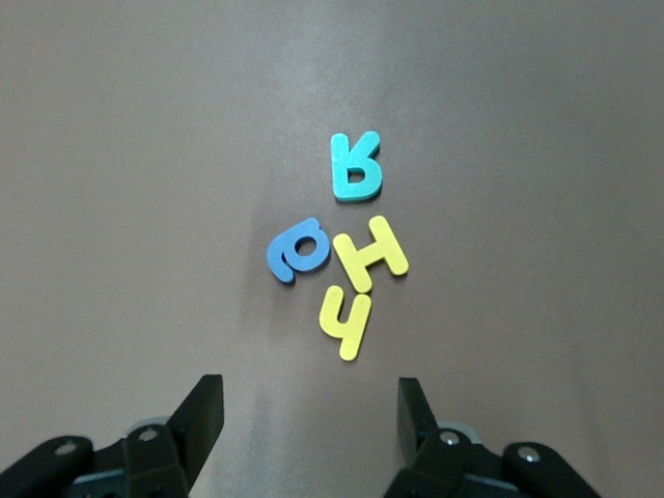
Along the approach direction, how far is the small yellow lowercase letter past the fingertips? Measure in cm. 3.8
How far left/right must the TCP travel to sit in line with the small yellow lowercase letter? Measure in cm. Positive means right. 1.6
